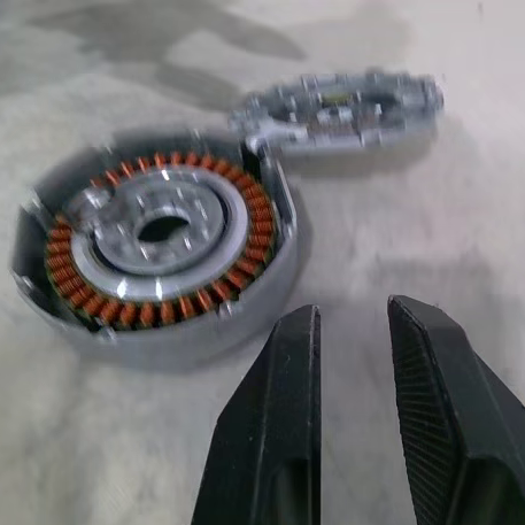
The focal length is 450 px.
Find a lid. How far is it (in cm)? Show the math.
Position in the image: (323, 114)
Edges: (231, 121), (442, 103)
Size in pixels = sqrt((442 - 231)^2 + (121 - 103)^2) = 212 px
True size: about 8.9 cm
Depth = focal length * true size / size in pixels = 450 * 8.9 / 212 = 18.9 cm
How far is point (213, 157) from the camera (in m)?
0.18
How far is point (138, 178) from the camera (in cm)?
16.1
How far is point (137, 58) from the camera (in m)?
0.24
